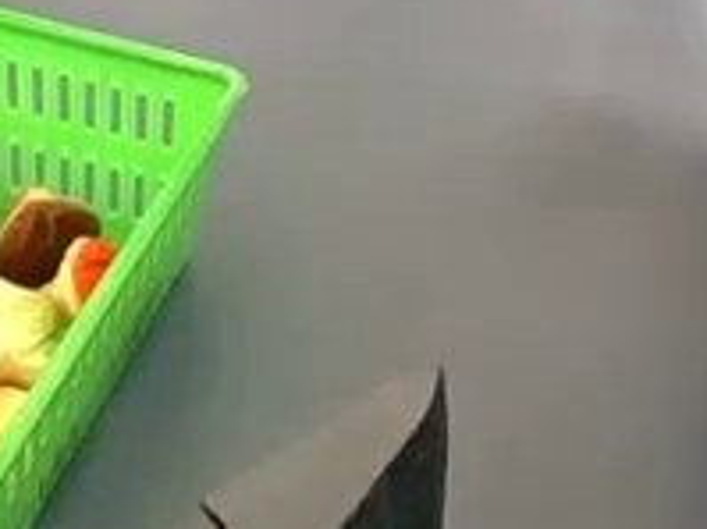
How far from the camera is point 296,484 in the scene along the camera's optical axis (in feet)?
0.268

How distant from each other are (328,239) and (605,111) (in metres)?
0.121

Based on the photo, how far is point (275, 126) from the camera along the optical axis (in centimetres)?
38.1

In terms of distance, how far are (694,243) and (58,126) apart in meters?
0.191

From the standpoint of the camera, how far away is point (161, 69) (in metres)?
0.305

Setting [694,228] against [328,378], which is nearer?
[328,378]

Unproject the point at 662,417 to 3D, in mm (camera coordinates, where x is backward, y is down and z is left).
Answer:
(-306, 42, -84)

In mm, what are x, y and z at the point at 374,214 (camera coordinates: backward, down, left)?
(-355, -15, -8)

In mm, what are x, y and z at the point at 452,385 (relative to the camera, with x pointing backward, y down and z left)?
(-310, 32, -28)

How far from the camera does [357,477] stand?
0.270 feet

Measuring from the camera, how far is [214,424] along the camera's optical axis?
29.6 cm

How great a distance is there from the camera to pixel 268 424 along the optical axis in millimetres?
297

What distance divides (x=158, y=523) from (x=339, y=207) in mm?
117

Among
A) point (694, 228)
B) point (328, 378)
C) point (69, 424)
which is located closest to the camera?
point (69, 424)

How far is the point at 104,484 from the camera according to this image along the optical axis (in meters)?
0.282

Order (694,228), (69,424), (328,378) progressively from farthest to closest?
(694,228) > (328,378) > (69,424)

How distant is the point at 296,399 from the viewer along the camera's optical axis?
0.303 m

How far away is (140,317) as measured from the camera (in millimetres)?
295

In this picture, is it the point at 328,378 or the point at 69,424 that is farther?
the point at 328,378

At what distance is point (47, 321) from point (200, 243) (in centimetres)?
6.8

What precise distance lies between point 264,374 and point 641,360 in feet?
0.342

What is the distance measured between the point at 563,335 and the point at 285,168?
10.3cm

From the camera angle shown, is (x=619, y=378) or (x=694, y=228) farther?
(x=694, y=228)
